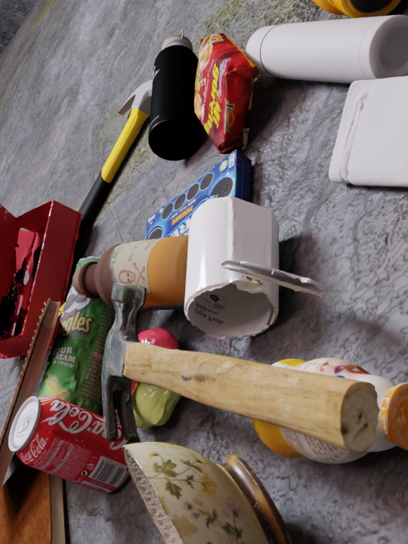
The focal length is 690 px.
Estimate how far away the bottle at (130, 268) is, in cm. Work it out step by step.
Edges: (73, 276), (186, 271)
Real size across the line of sight: about 11.0 cm
Apparent size = sqrt((186 - 73)^2 + (276 - 271)^2) = 113 px
Depth = focal length * real size / apparent size = 690 * 11.0 / 113 = 67.2 cm
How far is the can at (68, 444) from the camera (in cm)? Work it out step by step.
Edges: (9, 429), (129, 474)
Real size across the line of sight: about 11.6 cm
Apparent size = sqrt((129 - 9)^2 + (474 - 429)^2) = 128 px
Depth = focal length * real size / apparent size = 690 * 11.6 / 128 = 62.5 cm
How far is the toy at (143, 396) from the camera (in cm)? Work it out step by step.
Edges: (152, 328), (156, 426)
Real size across the line of sight: about 9.2 cm
Apparent size = sqrt((156 - 152)^2 + (426 - 328)^2) = 98 px
Depth = focal length * real size / apparent size = 690 * 9.2 / 98 = 64.8 cm
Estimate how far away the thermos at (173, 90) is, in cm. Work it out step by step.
Edges: (177, 35), (176, 160)
Real size across the line of sight: about 16.2 cm
Apparent size = sqrt((177 - 176)^2 + (160 - 35)^2) = 125 px
Depth = focal length * real size / apparent size = 690 * 16.2 / 125 = 89.4 cm
